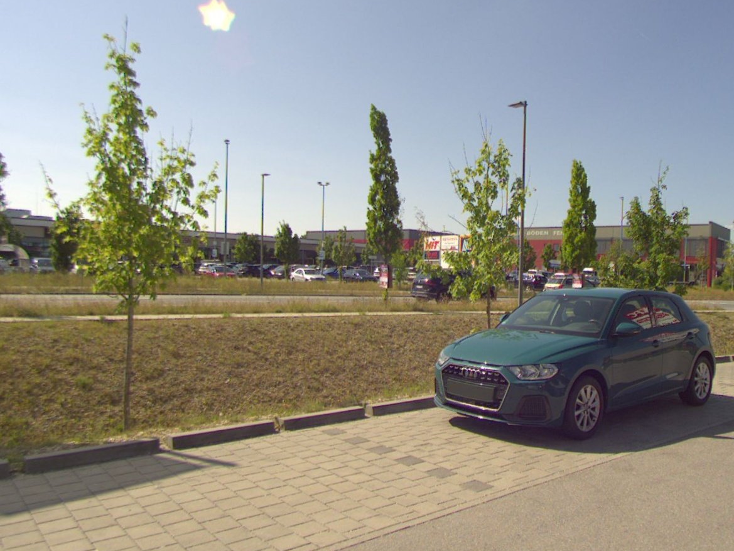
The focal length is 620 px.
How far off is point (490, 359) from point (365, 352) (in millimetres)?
9697

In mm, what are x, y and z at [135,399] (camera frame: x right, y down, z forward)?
(-4104, 2127, 11440)

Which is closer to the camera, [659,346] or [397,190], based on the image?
[659,346]

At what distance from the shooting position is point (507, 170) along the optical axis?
14275 mm

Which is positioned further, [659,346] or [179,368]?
[179,368]

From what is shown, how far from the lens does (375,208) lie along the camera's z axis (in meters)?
23.1

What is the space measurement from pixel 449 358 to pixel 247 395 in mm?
6979

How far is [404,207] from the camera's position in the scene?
77.3 feet

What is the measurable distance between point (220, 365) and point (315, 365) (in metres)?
2.21

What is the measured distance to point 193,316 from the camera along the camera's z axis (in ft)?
49.2

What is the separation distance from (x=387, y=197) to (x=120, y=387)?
13249 mm

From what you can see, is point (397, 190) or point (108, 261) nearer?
point (108, 261)

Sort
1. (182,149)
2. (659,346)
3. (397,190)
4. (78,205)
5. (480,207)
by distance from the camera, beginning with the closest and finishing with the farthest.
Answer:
(659,346), (78,205), (182,149), (480,207), (397,190)

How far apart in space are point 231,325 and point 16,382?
16.1 feet

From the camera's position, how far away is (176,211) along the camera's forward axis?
9.59 meters

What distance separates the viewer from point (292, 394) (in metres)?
13.1

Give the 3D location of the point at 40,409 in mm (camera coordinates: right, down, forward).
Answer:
(-5262, 2088, 10525)

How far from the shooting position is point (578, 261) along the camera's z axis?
28.5 meters

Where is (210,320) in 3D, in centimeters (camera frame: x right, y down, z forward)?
(-366, 101, 1499)

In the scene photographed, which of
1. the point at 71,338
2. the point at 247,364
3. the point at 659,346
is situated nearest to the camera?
the point at 659,346

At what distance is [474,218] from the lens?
14.0 m

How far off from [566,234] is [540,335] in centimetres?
2378

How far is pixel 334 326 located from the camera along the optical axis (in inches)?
646
